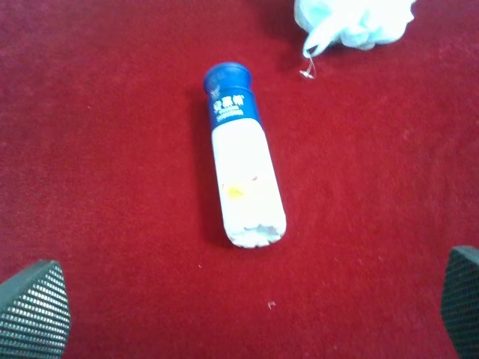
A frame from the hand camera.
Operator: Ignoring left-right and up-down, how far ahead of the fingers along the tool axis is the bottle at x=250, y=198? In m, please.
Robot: About 0.223 m, forward only.
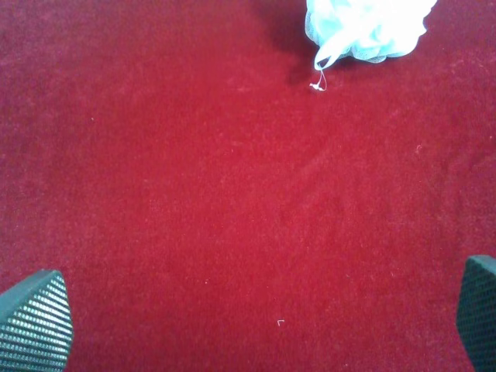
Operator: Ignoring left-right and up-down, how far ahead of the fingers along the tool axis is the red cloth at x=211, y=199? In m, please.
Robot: About 0.279 m, forward only.
